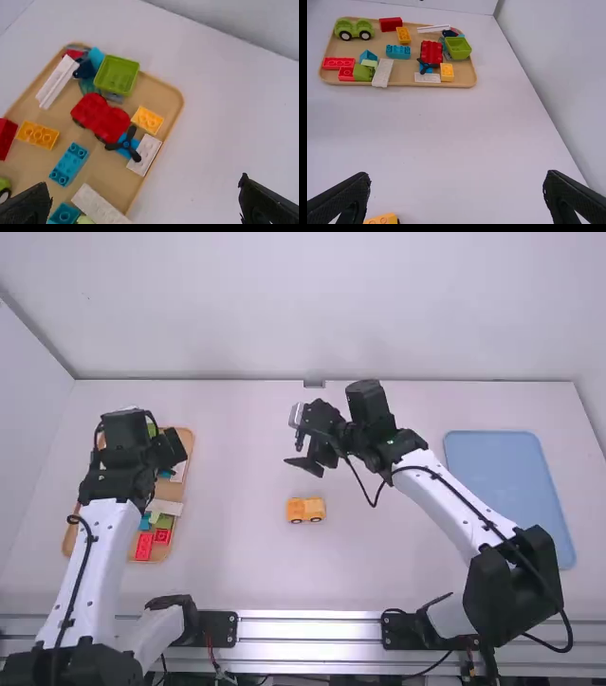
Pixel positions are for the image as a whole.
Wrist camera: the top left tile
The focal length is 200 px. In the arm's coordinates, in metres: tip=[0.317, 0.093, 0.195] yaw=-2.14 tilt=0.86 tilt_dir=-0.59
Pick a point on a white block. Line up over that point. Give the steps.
White block: at (144, 154)
Where the gripper would land: (141, 199)
Error right in the picture ~ 0.005 m
Error up in the picture ~ 0.068 m
Picture right, in the arm's axes = (cos(yaw), sin(yaw)) = (cos(-2.14), sin(-2.14)) = (-0.539, -0.842)
Picture up, in the arm's axes = (-sin(yaw), cos(yaw)) = (0.842, -0.539)
Move = error right * picture right + error up * picture up = 0.005 * (-0.539, -0.842) + 0.068 * (0.842, -0.539) = (0.055, -0.041) m
New position = tip + move = (0.317, 0.093) + (0.055, -0.041) = (0.372, 0.052) m
Length of the move = sqrt(0.055**2 + (-0.041)**2) = 0.069 m
Lined up before the move (within 0.02 m)? 0.069 >= 0.02, so no
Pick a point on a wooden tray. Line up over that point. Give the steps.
Wooden tray: at (166, 94)
Where the gripper would land: (141, 199)
Error right in the picture ~ 0.047 m
Error up in the picture ~ 0.184 m
Picture right, in the arm's axes = (cos(yaw), sin(yaw)) = (cos(-2.14), sin(-2.14)) = (-0.539, -0.842)
Picture up, in the arm's axes = (-sin(yaw), cos(yaw)) = (0.842, -0.539)
Move = error right * picture right + error up * picture up = 0.047 * (-0.539, -0.842) + 0.184 * (0.842, -0.539) = (0.130, -0.139) m
New position = tip + move = (0.317, 0.093) + (0.130, -0.139) = (0.447, -0.046) m
Length of the move = sqrt(0.130**2 + (-0.139)**2) = 0.190 m
Lined up before the move (within 0.02 m)? 0.190 >= 0.02, so no
